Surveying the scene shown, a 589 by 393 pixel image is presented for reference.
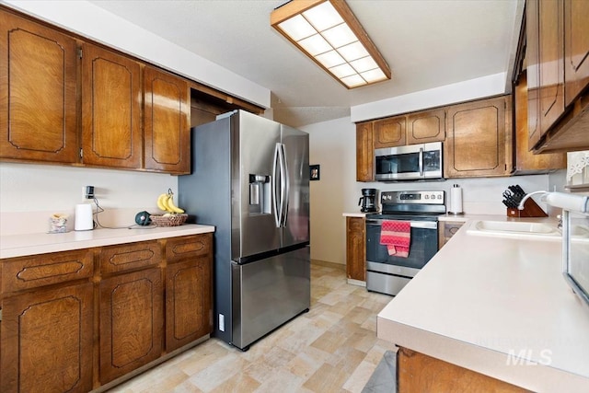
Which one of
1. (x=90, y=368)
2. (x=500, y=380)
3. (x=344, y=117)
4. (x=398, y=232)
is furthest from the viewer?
(x=344, y=117)

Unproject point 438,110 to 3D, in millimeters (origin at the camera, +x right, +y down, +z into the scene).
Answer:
(1745, -1037, 3178)

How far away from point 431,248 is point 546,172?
1.35 meters

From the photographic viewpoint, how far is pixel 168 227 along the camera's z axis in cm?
206

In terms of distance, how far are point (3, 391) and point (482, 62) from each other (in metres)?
4.09

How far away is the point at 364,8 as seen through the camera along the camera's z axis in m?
1.79

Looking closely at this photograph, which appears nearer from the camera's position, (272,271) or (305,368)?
(305,368)

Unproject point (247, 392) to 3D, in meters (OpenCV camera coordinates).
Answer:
(-0.29, 1.18, 1.58)

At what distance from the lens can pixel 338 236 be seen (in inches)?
173

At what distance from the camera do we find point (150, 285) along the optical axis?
178 centimetres

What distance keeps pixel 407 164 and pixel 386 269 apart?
133 centimetres

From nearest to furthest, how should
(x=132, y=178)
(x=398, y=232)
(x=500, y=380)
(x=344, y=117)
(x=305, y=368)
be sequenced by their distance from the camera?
(x=500, y=380)
(x=305, y=368)
(x=132, y=178)
(x=398, y=232)
(x=344, y=117)

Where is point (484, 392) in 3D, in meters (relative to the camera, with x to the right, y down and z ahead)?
(0.34, 0.35, 0.46)

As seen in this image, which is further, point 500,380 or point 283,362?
point 283,362

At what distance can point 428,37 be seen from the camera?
2.14 m

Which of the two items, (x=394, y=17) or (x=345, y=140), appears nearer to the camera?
(x=394, y=17)

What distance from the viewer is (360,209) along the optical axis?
4.06 meters

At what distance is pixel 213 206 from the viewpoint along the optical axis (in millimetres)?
2178

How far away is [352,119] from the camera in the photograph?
3.79 metres

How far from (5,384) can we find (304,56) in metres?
2.87

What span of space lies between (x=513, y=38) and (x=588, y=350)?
7.41 ft

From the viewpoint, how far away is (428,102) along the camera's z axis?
318cm

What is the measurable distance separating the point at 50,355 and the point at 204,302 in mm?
921
